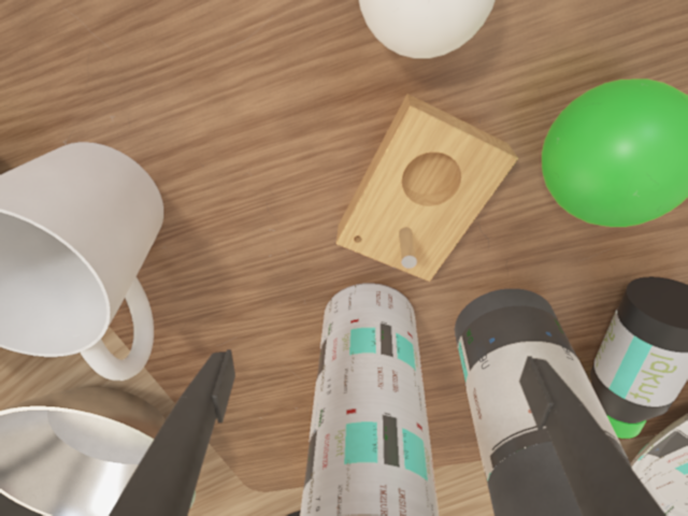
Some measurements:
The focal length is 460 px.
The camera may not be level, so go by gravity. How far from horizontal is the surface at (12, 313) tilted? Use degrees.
roughly 86°
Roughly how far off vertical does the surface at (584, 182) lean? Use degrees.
roughly 41°
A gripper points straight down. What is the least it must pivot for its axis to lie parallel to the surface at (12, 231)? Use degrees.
roughly 5°
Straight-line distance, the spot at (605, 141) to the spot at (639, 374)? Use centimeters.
roughly 14.2 centimeters
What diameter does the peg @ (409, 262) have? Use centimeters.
roughly 0.7 centimeters
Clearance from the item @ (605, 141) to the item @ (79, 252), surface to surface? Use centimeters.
roughly 17.6 centimeters
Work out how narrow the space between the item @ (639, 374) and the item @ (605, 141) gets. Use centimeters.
roughly 5.9 centimeters
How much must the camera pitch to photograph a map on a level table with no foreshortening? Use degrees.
roughly 35°
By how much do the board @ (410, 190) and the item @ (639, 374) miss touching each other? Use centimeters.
roughly 9.5 centimeters
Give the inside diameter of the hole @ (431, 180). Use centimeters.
roughly 2.6 centimeters
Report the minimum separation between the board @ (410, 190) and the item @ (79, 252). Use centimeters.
roughly 8.9 centimeters
